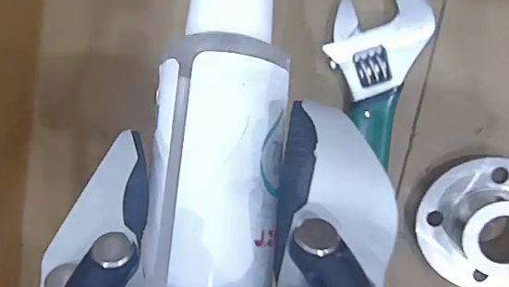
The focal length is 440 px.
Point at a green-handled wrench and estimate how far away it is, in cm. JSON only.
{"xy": [373, 61], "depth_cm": 17.8}
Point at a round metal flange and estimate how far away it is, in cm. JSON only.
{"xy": [492, 238], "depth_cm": 18.0}
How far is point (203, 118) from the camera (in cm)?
11.1
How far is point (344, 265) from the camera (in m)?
0.08
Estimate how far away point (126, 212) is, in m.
0.10
